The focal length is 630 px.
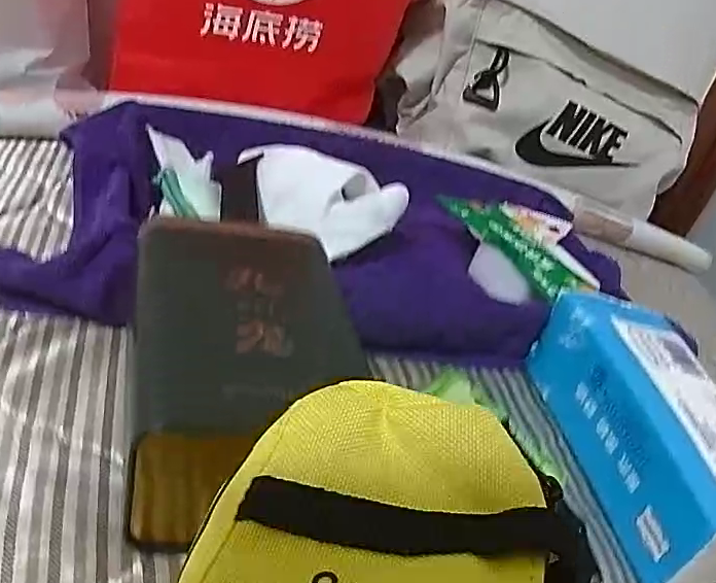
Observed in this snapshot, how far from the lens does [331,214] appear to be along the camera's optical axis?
0.36 m

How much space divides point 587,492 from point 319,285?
0.565ft

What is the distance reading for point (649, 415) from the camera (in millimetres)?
264

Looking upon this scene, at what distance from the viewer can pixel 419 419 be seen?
0.12m

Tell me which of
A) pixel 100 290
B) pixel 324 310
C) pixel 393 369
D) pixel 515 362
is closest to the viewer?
pixel 324 310

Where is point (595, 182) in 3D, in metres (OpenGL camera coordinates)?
(0.234, 0.119, -0.599)

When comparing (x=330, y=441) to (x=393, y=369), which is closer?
(x=330, y=441)

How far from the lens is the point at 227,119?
1.449 feet

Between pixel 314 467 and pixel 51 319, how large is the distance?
20.6cm

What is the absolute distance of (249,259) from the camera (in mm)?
239

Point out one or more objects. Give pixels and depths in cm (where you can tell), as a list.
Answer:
- purple cloth [419, 275]
- Nike bag [563, 110]: 56.3 cm

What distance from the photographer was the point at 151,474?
0.17m

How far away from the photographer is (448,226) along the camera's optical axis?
48.1 cm

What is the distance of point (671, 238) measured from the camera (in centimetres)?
63.9

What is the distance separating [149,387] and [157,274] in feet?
0.19

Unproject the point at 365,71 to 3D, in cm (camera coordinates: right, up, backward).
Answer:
(1.0, 19.7, -53.8)

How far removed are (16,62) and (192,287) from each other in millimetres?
318

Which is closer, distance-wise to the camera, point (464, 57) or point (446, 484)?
point (446, 484)
